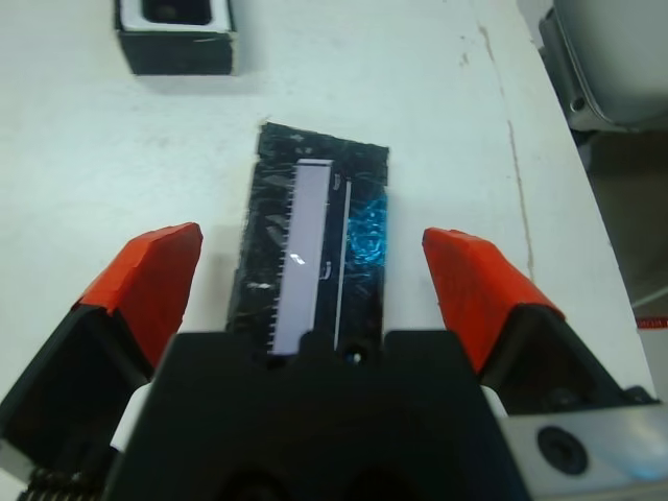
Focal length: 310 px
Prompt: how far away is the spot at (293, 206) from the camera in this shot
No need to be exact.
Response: 11 cm.

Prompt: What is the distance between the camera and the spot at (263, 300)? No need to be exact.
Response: 10 cm.

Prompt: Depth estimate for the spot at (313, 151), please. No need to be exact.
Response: 12 cm.

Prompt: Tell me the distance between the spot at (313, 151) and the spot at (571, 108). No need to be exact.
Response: 23 cm.

